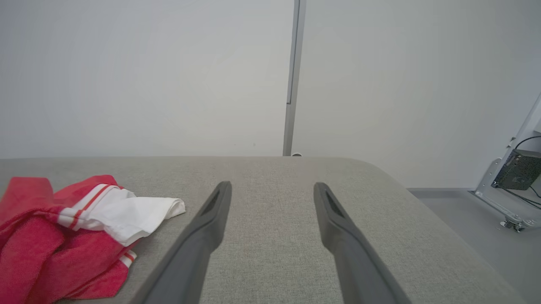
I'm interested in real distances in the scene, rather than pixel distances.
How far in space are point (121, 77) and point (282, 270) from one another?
66.6 centimetres

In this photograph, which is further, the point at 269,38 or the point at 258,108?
the point at 258,108

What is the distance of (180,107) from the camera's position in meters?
0.625

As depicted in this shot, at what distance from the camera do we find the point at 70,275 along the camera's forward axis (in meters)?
0.164

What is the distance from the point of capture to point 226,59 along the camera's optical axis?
22.78 inches

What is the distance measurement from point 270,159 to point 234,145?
0.261m

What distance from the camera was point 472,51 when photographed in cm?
66.6

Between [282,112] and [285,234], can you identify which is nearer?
[285,234]

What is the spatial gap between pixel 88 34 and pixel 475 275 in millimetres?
913

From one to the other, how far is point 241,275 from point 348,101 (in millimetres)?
674

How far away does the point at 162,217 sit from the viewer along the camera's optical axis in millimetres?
259

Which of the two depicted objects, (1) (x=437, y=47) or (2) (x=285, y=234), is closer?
(2) (x=285, y=234)

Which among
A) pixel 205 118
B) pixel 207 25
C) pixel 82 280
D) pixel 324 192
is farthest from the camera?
pixel 205 118

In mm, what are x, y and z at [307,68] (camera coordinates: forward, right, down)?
(652, 116, -316)

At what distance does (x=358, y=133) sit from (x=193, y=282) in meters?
0.807

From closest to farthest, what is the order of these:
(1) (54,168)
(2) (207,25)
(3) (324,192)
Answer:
(3) (324,192), (1) (54,168), (2) (207,25)

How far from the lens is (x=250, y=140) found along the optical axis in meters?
0.696

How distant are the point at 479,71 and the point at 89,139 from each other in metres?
1.337

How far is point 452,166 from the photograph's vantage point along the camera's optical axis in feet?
2.886

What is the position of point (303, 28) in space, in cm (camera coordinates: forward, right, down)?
(59.3, 9.4, -40.4)

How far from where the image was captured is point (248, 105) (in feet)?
2.105

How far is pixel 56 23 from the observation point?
0.496 metres

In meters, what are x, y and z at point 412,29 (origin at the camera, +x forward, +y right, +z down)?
(0.625, 0.438, -0.431)
